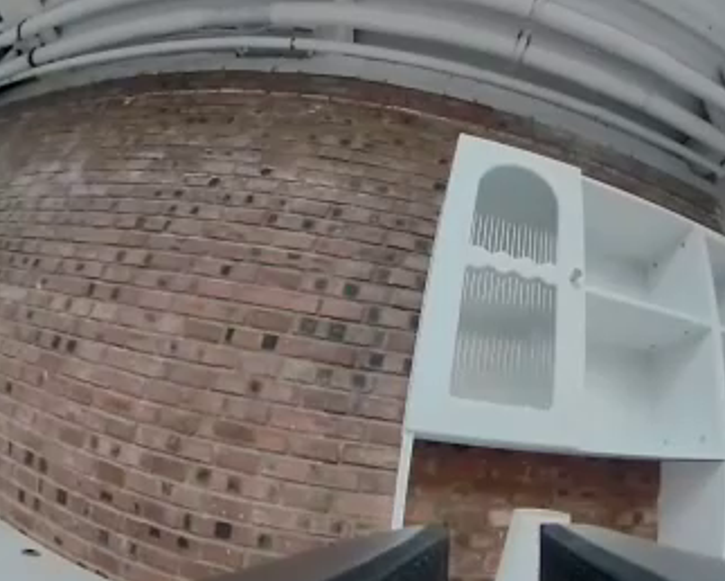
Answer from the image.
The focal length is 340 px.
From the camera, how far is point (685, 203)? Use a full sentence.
Point (685, 203) lies at roughly 1.070 metres from the camera.
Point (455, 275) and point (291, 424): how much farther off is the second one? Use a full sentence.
The depth offset of point (291, 424) relative to point (455, 275) is 0.231 metres.
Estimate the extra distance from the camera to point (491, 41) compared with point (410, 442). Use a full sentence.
Compared with point (410, 442), point (491, 41) is farther from the lens by 0.552 metres.
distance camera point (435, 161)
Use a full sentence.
The camera's distance to point (435, 161) comes out to 1.157 metres.
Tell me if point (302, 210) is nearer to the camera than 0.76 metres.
no
